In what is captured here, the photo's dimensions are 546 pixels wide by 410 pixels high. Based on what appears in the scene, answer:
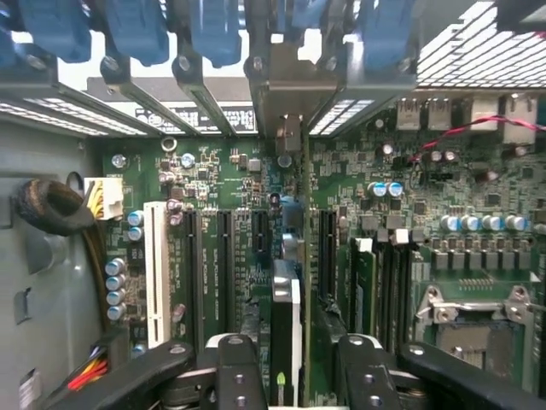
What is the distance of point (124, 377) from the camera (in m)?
0.08

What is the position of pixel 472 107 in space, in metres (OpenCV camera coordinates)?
(0.105, -0.053, 0.175)

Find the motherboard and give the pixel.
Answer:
(222, 179)

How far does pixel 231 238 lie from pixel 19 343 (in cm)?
11.2

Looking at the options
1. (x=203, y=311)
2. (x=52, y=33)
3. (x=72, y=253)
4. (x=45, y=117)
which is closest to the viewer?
(x=52, y=33)

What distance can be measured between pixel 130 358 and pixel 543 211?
0.27 m

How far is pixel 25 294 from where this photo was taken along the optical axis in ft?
0.49

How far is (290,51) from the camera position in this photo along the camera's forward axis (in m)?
0.09

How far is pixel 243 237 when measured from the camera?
8.13 inches

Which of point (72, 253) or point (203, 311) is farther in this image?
point (203, 311)

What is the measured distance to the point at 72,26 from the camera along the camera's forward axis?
0.08m

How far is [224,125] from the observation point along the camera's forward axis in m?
0.17

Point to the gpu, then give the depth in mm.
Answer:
(288, 316), 137 mm

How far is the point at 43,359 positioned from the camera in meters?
0.16

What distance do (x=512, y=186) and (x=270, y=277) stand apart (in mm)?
160

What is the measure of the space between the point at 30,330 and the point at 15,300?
0.060 ft

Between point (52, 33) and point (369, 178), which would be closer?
point (52, 33)

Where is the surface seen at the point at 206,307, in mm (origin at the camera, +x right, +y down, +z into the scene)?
(-41, 61, 208)

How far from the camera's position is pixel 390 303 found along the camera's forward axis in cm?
20.7
